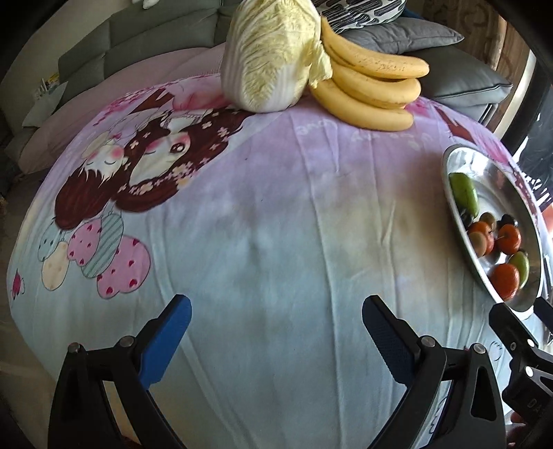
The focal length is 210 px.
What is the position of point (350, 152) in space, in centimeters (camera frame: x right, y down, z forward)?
(8.2, -9.4, 20.9)

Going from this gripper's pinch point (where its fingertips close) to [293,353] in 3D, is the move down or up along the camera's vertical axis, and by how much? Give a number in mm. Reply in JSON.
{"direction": "down", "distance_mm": 42}

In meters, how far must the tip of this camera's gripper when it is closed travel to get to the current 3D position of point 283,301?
0.016

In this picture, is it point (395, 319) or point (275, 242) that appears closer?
point (395, 319)

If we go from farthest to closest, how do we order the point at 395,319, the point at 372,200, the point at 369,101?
the point at 369,101 > the point at 372,200 > the point at 395,319

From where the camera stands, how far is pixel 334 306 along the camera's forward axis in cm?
13.8

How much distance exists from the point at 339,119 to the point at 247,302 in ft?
0.796

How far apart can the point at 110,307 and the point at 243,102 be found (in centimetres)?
26.8

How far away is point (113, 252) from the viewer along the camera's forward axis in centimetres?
16.1

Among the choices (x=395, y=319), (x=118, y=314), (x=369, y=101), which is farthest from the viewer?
(x=369, y=101)

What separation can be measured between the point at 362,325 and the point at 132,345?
137 millimetres

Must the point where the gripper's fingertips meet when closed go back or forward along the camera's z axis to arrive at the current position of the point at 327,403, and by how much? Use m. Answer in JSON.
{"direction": "back", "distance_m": 0.024}

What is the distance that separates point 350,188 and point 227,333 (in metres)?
0.161

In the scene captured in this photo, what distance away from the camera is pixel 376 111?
8.52 inches

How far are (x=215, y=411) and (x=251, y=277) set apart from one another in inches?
4.09

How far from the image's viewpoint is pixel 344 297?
5.53 inches

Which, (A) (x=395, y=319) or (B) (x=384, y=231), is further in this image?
(B) (x=384, y=231)

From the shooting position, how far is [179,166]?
8.15 inches

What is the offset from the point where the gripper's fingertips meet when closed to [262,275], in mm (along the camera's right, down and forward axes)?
(-9, -8, 21)

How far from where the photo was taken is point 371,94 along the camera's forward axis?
0.649ft

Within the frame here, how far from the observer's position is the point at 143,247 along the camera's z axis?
16.3 cm

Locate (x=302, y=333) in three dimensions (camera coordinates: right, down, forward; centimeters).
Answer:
(1.8, 6.4, 13.1)

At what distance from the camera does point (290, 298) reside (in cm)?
14.3

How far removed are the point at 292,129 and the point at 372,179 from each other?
0.107 metres

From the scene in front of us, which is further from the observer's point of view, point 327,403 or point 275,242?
point 275,242

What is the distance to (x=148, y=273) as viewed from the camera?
0.152m

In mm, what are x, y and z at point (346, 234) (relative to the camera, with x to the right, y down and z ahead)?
(57, -3, 164)
